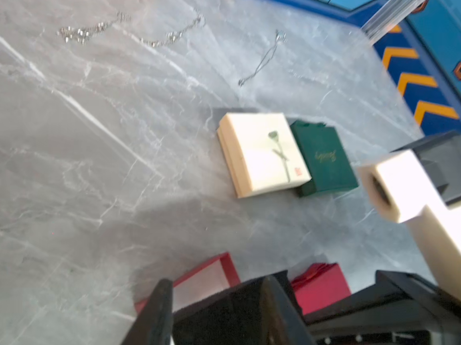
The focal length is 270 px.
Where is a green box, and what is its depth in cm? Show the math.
Pixel: (327, 161)
Endpoints: (319, 122), (328, 192)
Apparent size = √((328 − 319)² + (192 − 122)²) = 71 px
True size ≈ 9.3 cm
Distance = focal length × true size ÷ apparent size = 270 × 9.3 ÷ 71 = 35.4 cm
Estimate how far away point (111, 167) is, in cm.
25.6
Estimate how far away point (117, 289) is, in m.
0.22
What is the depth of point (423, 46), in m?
0.66
